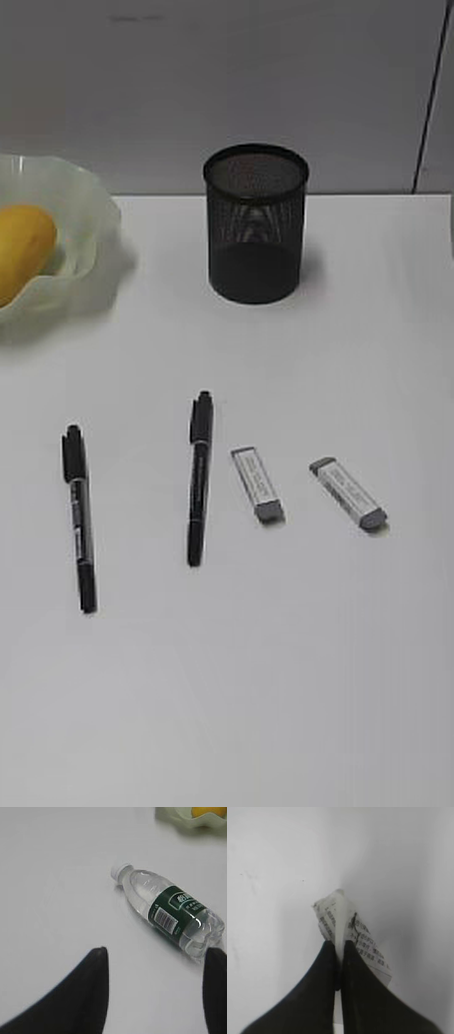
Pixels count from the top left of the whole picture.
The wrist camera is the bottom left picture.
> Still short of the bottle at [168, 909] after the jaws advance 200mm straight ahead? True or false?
true
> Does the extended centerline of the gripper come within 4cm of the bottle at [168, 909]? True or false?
false
